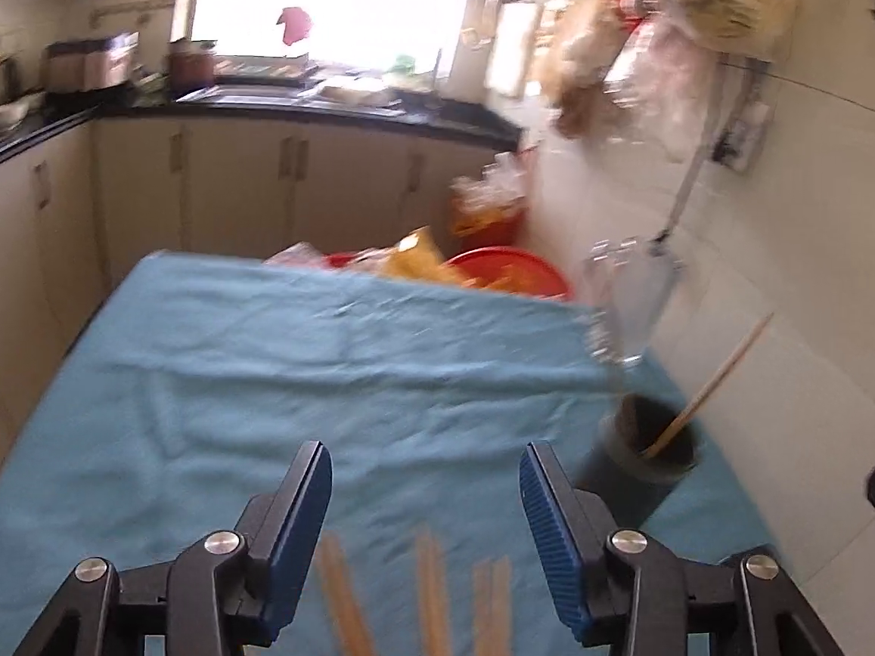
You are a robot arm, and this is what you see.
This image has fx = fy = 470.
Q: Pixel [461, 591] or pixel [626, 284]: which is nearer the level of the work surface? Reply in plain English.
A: Of pixel [461, 591] and pixel [626, 284], pixel [461, 591] is lower.
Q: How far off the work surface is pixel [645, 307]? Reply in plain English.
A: Pixel [645, 307] is 3.4 in above the work surface.
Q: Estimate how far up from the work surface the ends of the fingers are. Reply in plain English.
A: The tool tip's height over the work surface is 7.5 in.
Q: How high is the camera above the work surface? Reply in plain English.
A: The camera is 11.4 in above the work surface.
